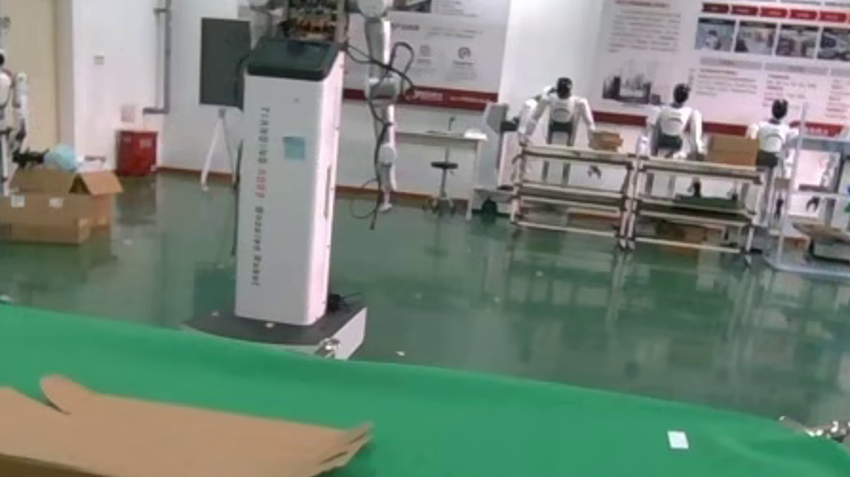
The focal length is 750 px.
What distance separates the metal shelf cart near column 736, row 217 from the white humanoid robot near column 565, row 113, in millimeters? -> 1640
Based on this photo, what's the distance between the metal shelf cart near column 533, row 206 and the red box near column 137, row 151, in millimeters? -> 3685
